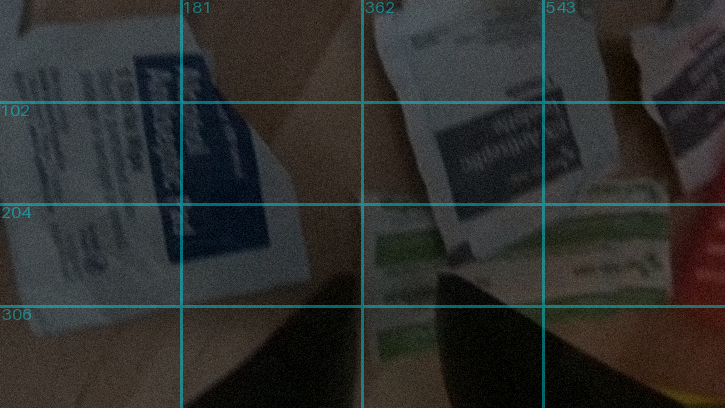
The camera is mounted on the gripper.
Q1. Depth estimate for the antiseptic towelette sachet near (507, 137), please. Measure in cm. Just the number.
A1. 11.7

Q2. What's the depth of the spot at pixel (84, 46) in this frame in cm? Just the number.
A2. 8.4

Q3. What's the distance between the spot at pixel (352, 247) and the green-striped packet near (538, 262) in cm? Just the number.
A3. 4.7

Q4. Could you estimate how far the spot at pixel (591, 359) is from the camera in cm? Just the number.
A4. 6.9

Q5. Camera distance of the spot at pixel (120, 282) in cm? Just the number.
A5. 9.0

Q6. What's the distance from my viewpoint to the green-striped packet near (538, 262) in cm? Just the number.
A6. 12.6

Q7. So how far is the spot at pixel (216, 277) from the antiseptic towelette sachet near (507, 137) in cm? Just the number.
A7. 6.8

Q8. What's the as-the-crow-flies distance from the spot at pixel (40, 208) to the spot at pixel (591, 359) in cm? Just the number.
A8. 8.5

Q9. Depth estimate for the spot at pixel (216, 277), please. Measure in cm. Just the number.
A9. 9.5

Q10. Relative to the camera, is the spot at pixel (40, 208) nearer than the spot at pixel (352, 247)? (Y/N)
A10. Y

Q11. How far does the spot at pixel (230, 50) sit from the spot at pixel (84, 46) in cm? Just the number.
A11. 2.4

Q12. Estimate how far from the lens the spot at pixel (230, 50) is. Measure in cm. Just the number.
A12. 9.6

